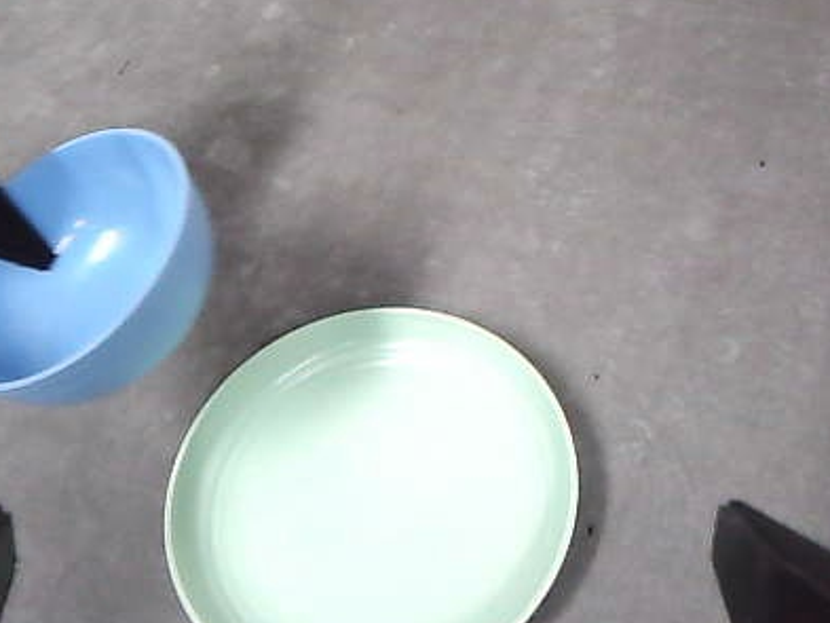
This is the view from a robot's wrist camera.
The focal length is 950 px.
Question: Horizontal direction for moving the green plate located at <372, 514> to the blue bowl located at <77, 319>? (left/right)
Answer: left

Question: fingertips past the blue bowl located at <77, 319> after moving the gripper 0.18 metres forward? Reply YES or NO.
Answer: NO

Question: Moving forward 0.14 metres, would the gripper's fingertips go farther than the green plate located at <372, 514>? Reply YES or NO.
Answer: NO

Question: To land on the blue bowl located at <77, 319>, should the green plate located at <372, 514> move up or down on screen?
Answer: up

